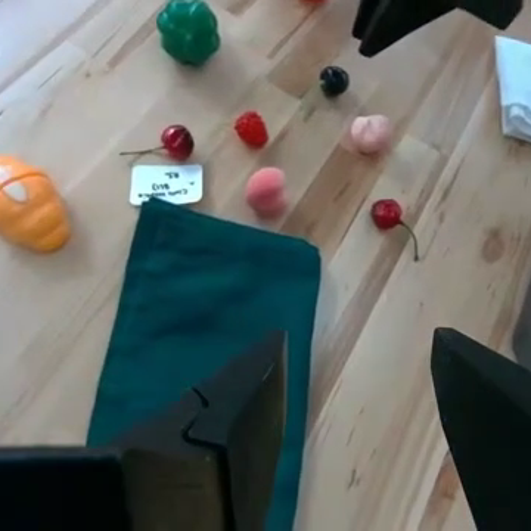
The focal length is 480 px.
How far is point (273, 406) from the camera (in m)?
0.085
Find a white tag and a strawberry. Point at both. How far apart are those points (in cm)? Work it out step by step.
White tag: pixel (171, 183), depth ~ 34.4 cm
Strawberry: pixel (251, 126), depth ~ 36.2 cm
Difference across the image ~ 7.2 cm
Depth difference = 36.2 - 34.4 = 1.8 cm
Straight-line distance = sqrt(difference across the image**2 + depth difference**2) = sqrt(7.2**2 + 1.8**2) = 7.4 cm
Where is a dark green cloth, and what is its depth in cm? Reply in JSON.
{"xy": [221, 278], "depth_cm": 31.7}
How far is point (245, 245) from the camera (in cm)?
33.0
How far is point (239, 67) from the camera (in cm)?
40.1
